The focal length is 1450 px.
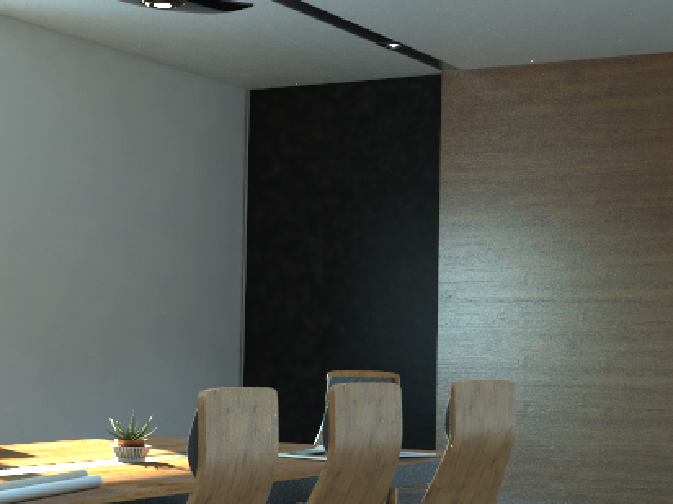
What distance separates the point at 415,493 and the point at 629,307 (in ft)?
8.11

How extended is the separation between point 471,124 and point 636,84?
152cm

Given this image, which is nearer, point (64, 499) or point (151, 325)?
point (64, 499)

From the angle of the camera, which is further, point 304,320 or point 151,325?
point 304,320

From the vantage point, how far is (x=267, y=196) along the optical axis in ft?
45.2

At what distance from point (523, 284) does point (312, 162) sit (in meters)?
2.47

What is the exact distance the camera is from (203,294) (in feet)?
43.6

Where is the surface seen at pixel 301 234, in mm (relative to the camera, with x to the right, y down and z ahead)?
(-325, -166, 13550)

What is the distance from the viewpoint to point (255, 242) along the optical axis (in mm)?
13799

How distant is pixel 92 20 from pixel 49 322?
7.79 ft

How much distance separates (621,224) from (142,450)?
7.31 metres

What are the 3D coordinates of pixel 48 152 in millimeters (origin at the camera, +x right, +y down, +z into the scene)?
(-2263, -781, 11504)

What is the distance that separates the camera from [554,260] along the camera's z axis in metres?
12.2

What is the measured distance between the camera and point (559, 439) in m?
12.0

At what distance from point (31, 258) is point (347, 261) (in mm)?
3148

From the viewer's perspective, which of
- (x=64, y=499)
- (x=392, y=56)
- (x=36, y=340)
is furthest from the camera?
(x=392, y=56)

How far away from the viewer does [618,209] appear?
39.1 ft

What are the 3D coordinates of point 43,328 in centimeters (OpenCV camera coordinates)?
(-229, 60, 1140)

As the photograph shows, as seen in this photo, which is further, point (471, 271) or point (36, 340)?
point (471, 271)

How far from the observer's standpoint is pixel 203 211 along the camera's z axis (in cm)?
1331

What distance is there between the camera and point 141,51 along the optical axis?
40.3 feet

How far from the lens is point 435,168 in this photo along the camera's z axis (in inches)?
508

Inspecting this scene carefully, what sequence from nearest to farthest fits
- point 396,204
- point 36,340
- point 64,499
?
point 64,499 → point 36,340 → point 396,204
